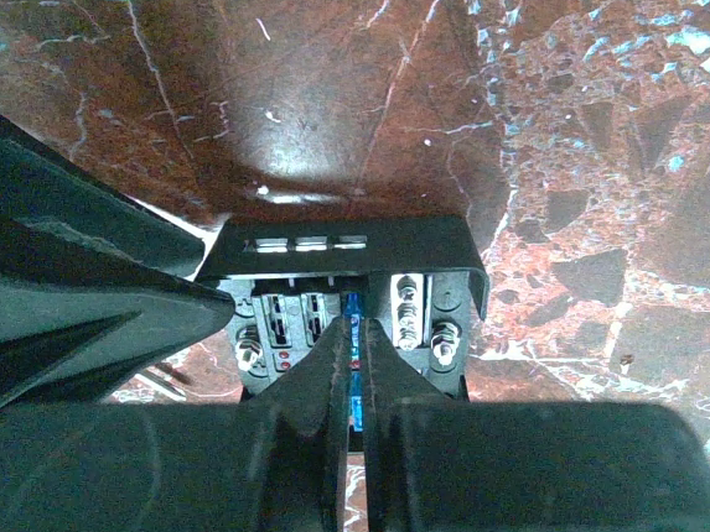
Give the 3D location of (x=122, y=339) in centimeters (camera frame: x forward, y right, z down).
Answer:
(11.6, -5.5, 1.8)

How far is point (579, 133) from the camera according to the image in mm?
146

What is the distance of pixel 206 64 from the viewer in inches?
5.46

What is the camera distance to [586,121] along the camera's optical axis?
145 millimetres

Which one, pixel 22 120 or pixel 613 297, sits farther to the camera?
pixel 613 297

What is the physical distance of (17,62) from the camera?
0.140 m

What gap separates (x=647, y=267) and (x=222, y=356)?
0.549 feet

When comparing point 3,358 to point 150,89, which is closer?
point 3,358

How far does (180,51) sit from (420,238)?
8.8 cm

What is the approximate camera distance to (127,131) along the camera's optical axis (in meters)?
0.150

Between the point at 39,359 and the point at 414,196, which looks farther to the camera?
the point at 414,196

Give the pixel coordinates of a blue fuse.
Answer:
[355, 363]

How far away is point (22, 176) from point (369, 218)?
9.7cm

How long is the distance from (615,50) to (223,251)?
127 millimetres

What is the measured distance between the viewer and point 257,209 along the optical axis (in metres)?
0.164

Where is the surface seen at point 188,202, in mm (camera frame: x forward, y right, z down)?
(163, -56, -21)

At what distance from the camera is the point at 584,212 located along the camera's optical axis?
0.161 meters

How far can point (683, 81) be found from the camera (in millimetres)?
137
